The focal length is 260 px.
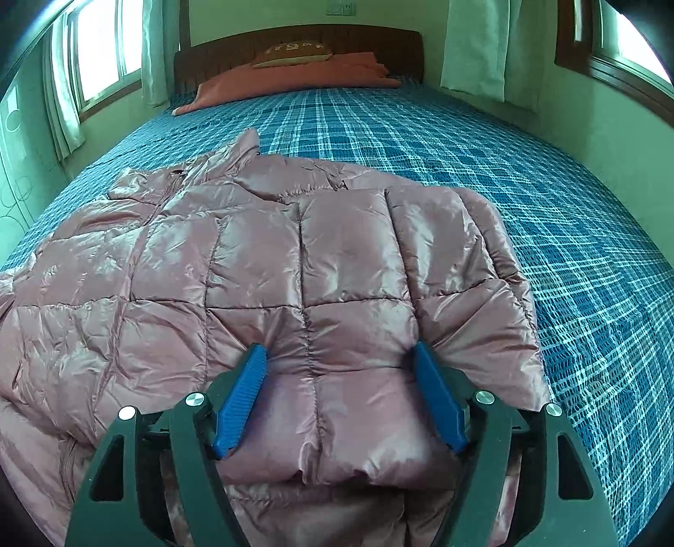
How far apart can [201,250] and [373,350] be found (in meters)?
0.111

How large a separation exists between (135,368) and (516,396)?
169mm

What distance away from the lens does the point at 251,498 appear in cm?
7.0

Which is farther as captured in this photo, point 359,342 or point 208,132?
point 208,132

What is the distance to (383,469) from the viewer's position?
0.069 meters

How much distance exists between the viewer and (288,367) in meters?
0.105

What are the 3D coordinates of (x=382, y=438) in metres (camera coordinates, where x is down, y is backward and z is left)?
(0.053, -0.078, -0.015)

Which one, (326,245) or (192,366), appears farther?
(326,245)

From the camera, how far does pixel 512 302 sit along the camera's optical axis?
106 mm

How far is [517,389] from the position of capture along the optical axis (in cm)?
8.0

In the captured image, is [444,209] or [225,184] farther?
[225,184]

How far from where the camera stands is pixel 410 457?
0.232 feet

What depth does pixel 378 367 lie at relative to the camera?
103 mm

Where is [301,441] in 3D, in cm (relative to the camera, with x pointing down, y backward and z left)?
(5.5, -7.9, 1.3)

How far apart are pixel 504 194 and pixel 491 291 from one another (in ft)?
0.651

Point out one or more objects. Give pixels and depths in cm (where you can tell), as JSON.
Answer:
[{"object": "orange pillow", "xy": [294, 78], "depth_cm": 88.1}, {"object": "bed", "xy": [421, 139]}, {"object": "pink quilted jacket", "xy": [269, 269], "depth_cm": 12.9}]

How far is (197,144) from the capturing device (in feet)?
1.341

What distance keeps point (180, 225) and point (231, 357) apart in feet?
0.353
